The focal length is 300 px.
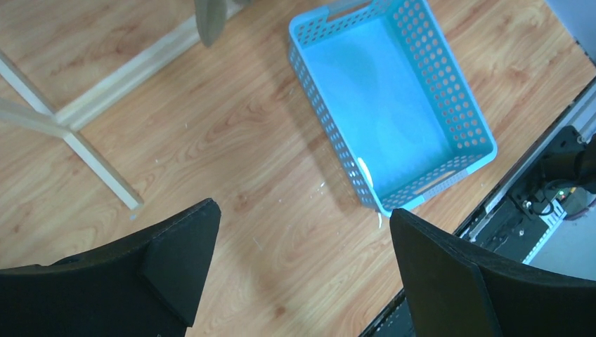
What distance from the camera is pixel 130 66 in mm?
387

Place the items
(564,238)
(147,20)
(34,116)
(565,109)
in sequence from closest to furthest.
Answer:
(34,116) → (147,20) → (564,238) → (565,109)

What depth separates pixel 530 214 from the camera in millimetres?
537

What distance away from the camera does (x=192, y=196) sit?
43.1cm

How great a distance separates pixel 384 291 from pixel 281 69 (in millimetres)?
385

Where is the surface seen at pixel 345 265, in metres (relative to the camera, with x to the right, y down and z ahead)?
(0.065, 0.145, 0.469)

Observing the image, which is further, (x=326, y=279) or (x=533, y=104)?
(x=533, y=104)

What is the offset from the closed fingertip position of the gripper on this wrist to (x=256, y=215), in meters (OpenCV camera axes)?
(-0.069, 0.047, 0.298)

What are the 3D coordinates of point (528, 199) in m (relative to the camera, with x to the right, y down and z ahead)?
(0.404, 0.049, 0.538)

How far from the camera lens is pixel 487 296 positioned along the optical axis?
70mm

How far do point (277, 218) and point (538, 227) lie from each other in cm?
47.1

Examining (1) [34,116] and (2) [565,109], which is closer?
(1) [34,116]

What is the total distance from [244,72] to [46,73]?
0.264m

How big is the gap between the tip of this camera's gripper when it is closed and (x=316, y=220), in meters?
0.322

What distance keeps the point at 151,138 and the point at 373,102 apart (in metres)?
0.343

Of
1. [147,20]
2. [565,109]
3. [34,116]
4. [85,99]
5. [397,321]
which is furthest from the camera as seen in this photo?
[565,109]

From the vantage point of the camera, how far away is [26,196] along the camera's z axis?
389 mm

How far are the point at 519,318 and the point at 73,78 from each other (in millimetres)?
525

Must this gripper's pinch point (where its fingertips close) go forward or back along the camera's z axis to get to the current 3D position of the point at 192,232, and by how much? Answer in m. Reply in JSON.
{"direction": "back", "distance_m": 0.033}

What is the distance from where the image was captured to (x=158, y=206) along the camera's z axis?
1.382 ft

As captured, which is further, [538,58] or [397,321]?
[538,58]

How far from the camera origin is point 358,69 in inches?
19.49

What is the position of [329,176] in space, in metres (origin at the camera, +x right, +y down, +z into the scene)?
(0.041, 0.008, 0.475)

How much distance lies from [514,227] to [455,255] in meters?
0.559

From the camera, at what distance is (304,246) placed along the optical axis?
458 mm

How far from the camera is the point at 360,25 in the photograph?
500 millimetres

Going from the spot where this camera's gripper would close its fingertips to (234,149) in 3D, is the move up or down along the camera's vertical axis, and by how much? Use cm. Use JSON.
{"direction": "up", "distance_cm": 5.2}
